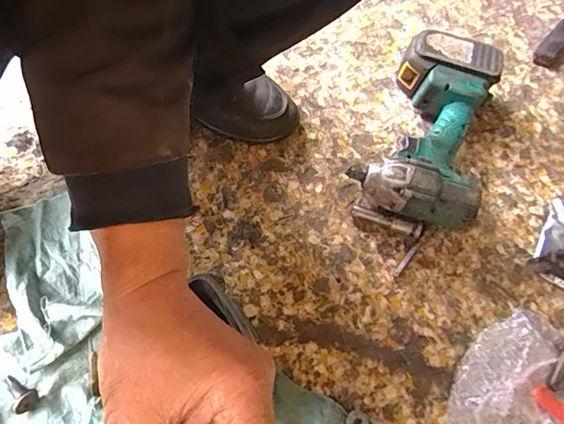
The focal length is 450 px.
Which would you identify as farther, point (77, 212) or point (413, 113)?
point (413, 113)

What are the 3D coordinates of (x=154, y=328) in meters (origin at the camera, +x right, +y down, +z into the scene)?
(-0.061, 0.055, 0.211)

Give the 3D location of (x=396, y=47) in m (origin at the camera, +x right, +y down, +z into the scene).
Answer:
(0.164, -0.241, 0.659)

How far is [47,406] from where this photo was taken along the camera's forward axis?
1.341ft

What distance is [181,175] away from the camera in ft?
0.842

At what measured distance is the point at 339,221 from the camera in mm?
536

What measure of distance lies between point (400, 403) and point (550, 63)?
1.751 ft

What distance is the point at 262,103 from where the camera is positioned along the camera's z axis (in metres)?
0.540

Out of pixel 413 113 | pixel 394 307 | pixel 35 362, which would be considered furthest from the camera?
pixel 413 113

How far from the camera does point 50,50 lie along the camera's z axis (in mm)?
211

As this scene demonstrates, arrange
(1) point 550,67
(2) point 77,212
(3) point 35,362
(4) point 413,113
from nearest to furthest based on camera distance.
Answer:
1. (2) point 77,212
2. (3) point 35,362
3. (4) point 413,113
4. (1) point 550,67

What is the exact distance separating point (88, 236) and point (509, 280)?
47.2 cm

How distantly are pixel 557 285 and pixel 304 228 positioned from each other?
0.946ft

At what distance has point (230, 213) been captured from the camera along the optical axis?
0.518 metres

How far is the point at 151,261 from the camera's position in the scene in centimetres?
22.4

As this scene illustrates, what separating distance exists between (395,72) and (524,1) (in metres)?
0.290

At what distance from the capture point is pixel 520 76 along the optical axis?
2.204 ft

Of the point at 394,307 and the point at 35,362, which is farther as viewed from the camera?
the point at 394,307

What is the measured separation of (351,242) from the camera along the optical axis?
52.9 cm

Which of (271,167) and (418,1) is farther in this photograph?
(418,1)

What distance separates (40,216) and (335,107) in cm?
39.3

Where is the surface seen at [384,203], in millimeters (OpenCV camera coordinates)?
(114, -11, 524)

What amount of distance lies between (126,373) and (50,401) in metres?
0.276
